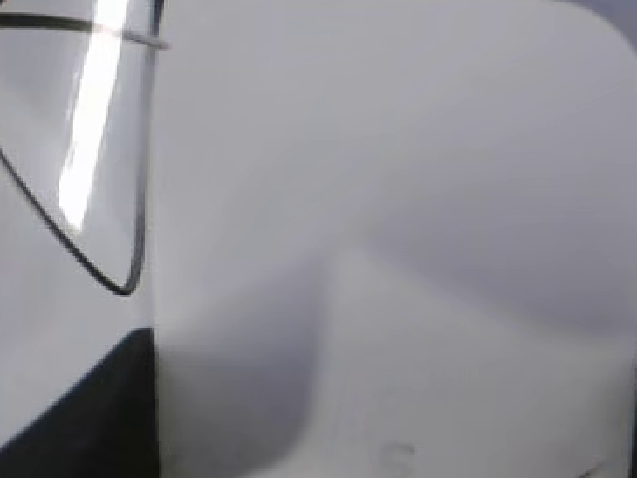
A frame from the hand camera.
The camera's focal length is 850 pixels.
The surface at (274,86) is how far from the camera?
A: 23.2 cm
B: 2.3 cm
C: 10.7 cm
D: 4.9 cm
C
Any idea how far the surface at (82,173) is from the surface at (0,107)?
2.0 cm
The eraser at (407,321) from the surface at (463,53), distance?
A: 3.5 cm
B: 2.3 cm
A
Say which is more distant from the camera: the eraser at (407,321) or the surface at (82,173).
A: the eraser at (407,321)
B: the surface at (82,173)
B
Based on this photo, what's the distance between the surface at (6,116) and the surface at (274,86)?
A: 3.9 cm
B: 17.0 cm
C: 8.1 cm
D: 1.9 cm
C
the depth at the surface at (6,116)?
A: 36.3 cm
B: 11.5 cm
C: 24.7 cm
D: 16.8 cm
D
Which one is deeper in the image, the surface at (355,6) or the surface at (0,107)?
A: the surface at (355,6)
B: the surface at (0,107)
B
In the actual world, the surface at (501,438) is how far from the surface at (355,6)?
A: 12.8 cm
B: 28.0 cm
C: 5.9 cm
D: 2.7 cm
C
